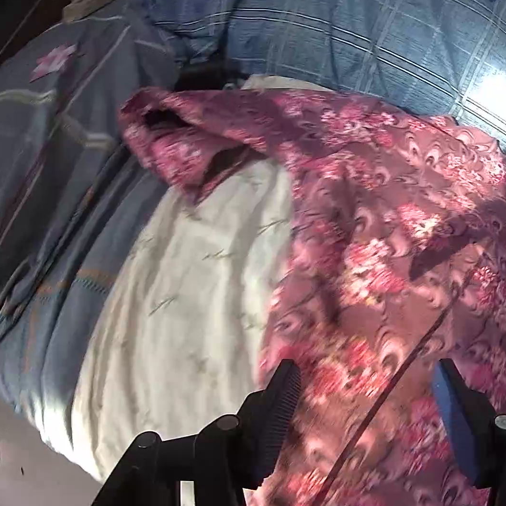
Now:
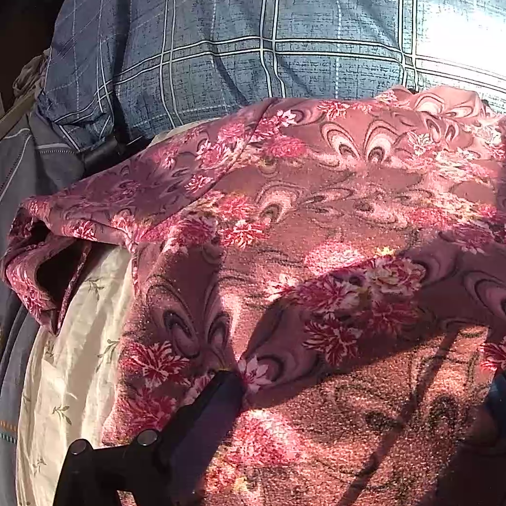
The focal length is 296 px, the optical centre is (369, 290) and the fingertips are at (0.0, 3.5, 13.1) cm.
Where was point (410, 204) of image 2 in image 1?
[446, 196]
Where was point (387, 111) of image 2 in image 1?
[443, 137]
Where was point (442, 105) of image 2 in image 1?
[472, 139]
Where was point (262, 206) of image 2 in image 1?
[375, 171]
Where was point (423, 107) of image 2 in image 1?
[459, 137]
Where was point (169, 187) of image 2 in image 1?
[307, 134]
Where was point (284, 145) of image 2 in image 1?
[383, 136]
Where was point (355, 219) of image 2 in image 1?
[421, 198]
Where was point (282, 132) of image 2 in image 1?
[383, 127]
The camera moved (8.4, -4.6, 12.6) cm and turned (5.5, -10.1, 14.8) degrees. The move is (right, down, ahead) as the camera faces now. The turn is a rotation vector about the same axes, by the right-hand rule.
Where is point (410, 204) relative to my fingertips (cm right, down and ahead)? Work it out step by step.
Match in image 1: (446, 196)
Lens distortion: too large to triangulate
Depth by eye ≈ 15.6 cm
Right of the camera ≈ 2.2 cm
Down from the camera ≈ -4.7 cm
Offset = (right, down, depth) − fingertips = (2.2, -4.7, 15.6) − (0.0, 3.5, 13.1) = (2.2, -8.2, 2.5) cm
Between the fingers? no
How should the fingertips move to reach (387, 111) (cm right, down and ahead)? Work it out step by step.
Match in image 1: (443, 137)
Lens distortion: noticeable, but triangulation still works here
With the camera's turn undone = (443, 137) rotated by (-5.5, 10.1, -14.8) degrees = (457, 145)
Parallax in x = 457 − 387 = 70 px
Pixels from centre = 457 − 369 = 88 px
Depth = (focal length × move right − pixels from centre × move ahead) ÷ parallax = (296 × 8.4 − 88 × 12.6) ÷ 70 = (2486.4 − 1108.8) ÷ 70 = 1377.6 ÷ 70 = 19.7 cm
Right of the camera ≈ 1.4 cm
Down from the camera ≈ -13.7 cm
Offset = (right, down, depth) − fingertips = (1.4, -13.7, 19.7) − (0.0, 3.5, 13.1) = (1.4, -17.2, 6.6) cm
Between the fingers? no
